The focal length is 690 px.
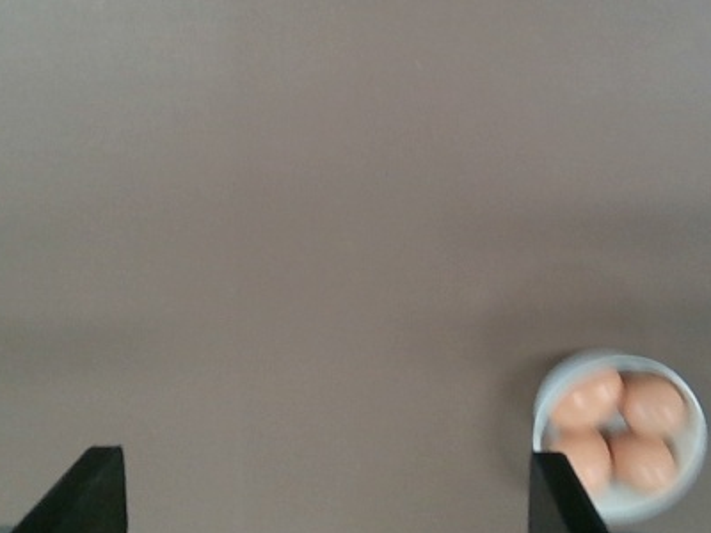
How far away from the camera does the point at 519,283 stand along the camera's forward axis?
1.618 ft

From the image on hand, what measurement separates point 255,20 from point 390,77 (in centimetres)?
9.7

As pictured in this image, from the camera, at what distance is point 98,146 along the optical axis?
18.55 inches

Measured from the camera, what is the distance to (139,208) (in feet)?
1.582

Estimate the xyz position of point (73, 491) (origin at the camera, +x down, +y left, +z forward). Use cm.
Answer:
(4.2, 5.3, 13.3)

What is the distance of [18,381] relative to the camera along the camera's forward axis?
518 millimetres

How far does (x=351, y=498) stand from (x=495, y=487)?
11.1cm

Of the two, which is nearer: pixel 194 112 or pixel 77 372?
pixel 194 112

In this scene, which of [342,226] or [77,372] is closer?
[342,226]

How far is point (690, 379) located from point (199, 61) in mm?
422

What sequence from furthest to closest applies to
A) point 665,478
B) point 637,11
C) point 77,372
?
point 77,372
point 665,478
point 637,11

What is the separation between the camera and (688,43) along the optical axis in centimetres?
44.7

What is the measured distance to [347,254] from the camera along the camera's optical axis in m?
0.489

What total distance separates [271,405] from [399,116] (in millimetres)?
232

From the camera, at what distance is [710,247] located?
485 millimetres

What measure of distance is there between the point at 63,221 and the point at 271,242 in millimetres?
146

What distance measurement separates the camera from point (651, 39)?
44.7 cm

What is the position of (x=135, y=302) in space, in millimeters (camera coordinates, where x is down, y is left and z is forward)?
(25, 157, 501)

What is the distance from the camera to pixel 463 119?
1.520ft

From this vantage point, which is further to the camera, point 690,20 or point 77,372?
point 77,372

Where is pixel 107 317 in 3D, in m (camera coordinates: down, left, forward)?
(0.036, 0.178, 0.504)

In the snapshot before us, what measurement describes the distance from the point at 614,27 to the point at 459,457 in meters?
0.330

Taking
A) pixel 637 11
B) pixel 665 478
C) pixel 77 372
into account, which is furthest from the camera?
pixel 77 372
